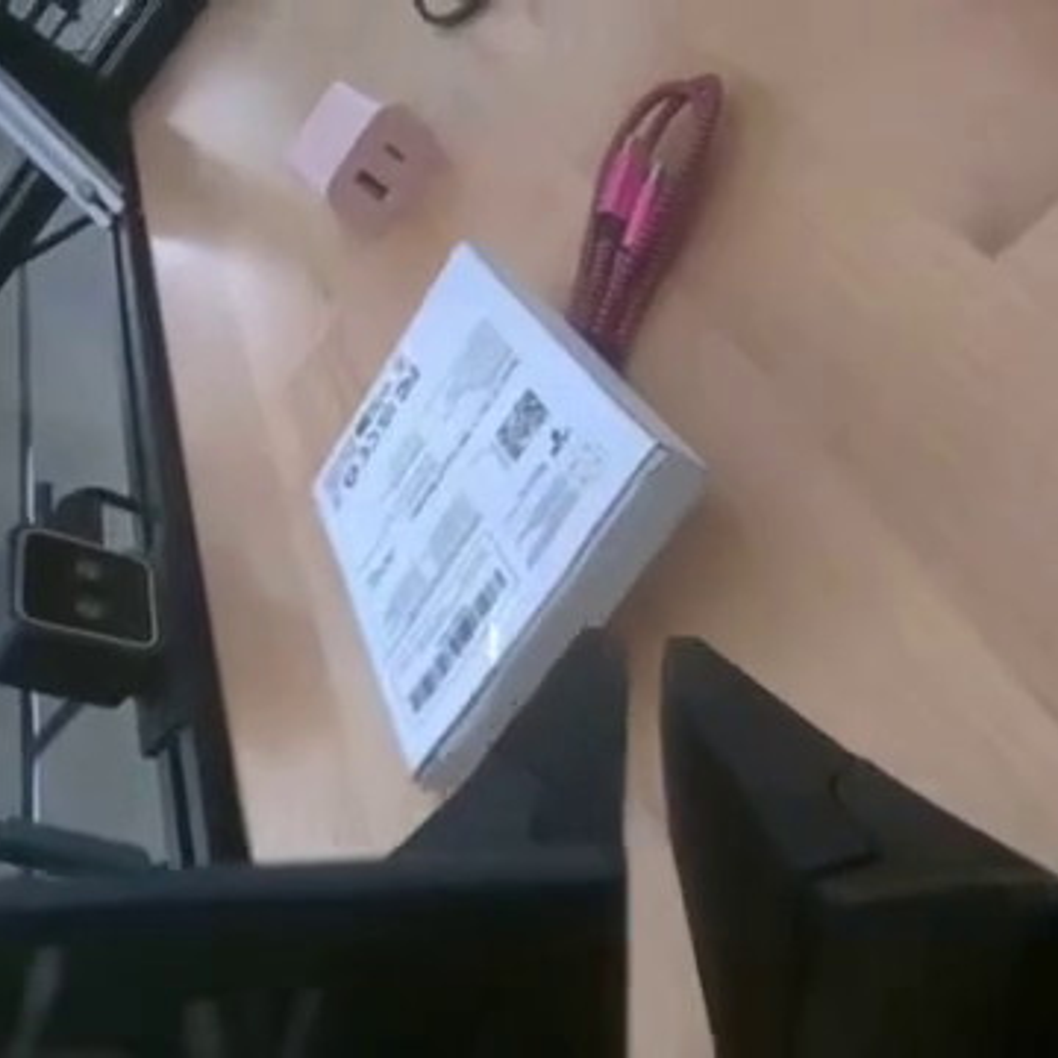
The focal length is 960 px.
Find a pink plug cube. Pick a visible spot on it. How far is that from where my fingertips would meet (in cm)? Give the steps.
Where the fingertips would meet: at (677, 692), depth ≈ 10.9 cm
Pink plug cube: at (362, 157), depth ≈ 31.9 cm
Ahead = object depth - fingertip depth = 31.9 - 10.9 = 21.0 cm
Right of the fingertips ≈ -8.4 cm
Down from the fingertips ≈ -14.2 cm
Distance = √(ahead² + right² + down²) = √(21.0² + (-8.4)² + (-14.2)²) = 26.7 cm
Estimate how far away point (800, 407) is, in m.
0.199
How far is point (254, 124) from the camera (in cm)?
45.4
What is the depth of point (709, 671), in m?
0.092
